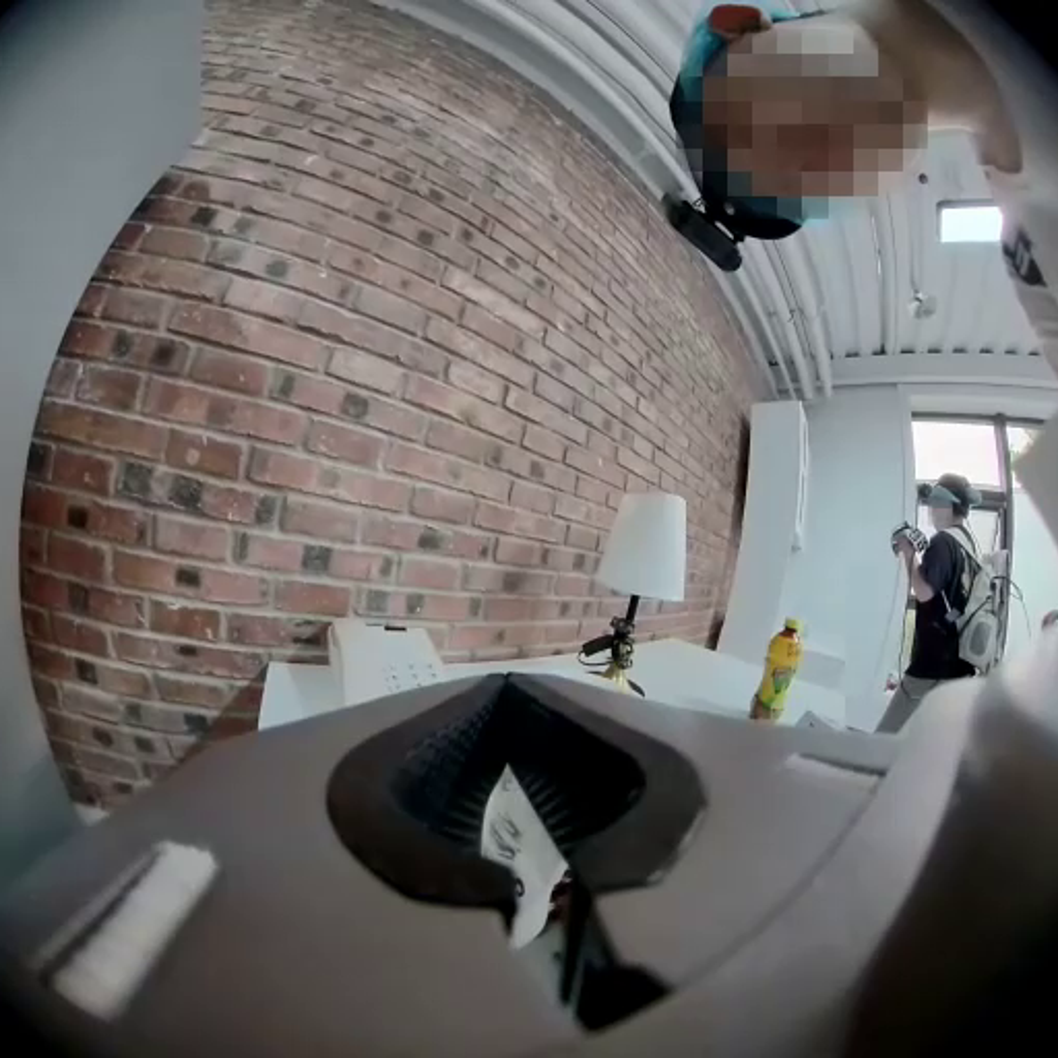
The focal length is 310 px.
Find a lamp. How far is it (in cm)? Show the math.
Location: (645, 546)
Edges: (596, 575), (674, 601)
Apparent size = sqrt((674 - 596)**2 + (601 - 575)**2) = 82 px
Real size ~ 13.7 cm
Distance from the camera = focal length * real size / apparent size = 310 * 13.7 / 82 = 51.8 cm
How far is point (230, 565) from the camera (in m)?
0.35
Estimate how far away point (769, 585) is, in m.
1.22
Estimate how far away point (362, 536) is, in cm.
45.4
